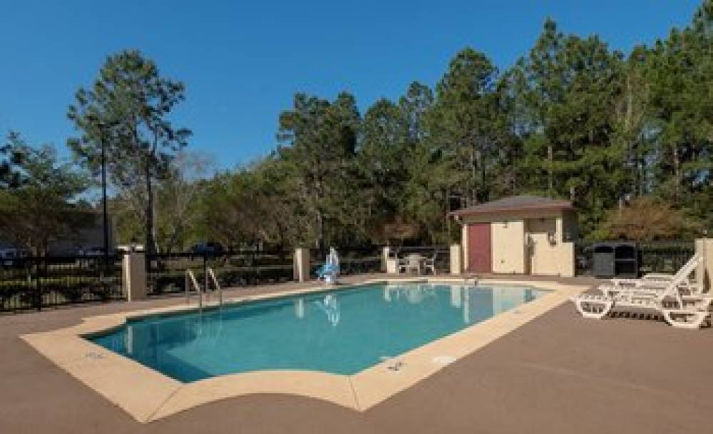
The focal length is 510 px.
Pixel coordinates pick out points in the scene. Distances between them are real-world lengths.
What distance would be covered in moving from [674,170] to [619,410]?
2680 centimetres

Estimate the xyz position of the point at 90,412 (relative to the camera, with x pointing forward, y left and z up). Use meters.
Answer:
(4.29, 2.26, -1.65)

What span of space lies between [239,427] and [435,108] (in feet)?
93.4

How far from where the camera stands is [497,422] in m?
3.81

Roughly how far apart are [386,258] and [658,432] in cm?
1776

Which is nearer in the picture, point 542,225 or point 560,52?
point 542,225

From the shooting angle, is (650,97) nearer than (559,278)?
No

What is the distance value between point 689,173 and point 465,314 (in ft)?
66.4

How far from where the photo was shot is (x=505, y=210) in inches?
727

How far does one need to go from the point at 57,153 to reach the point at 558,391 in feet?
87.7

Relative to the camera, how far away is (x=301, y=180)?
2822cm

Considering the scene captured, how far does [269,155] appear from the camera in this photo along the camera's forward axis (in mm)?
32906

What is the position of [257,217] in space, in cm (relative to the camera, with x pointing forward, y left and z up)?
(2742, 539, -2)

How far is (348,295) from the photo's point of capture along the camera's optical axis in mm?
15016

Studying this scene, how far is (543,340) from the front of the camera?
6789mm

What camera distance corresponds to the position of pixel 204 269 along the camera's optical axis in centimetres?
1455

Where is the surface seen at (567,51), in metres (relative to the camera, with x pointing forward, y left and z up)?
(27.89, -11.66, 9.14)

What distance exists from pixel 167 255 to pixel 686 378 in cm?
1213

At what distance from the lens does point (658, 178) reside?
87.2ft

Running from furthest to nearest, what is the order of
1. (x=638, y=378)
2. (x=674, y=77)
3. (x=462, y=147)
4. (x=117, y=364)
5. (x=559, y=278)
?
(x=462, y=147) > (x=674, y=77) > (x=559, y=278) > (x=117, y=364) > (x=638, y=378)

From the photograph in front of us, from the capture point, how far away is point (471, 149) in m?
29.8

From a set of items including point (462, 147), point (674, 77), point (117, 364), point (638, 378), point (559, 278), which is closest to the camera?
point (638, 378)

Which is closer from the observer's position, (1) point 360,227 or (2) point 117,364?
(2) point 117,364
